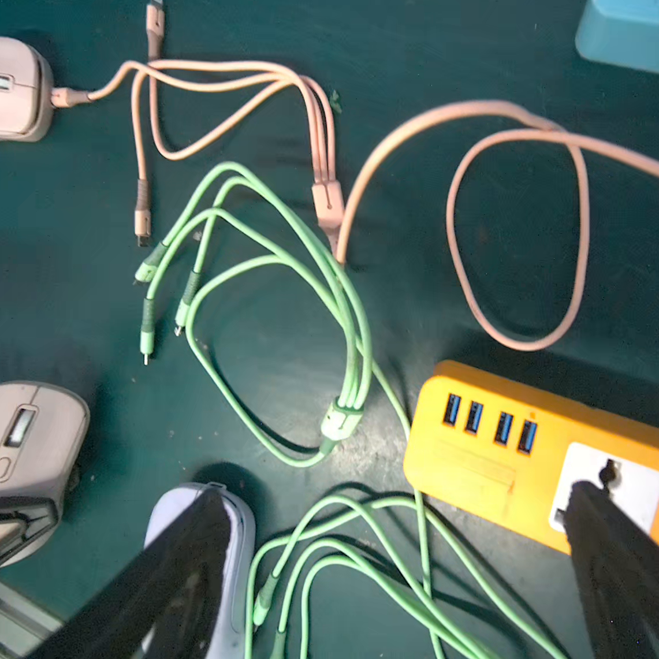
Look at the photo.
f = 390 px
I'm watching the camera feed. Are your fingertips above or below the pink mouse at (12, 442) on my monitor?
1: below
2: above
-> 1
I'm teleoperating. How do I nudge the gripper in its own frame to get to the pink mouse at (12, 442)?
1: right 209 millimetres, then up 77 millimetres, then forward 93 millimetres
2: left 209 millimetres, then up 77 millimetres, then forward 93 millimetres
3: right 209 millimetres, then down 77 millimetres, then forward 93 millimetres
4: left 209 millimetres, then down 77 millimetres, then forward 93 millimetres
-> 4
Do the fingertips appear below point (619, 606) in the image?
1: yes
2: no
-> 2
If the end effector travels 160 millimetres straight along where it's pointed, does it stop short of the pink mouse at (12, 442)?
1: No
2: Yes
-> 1
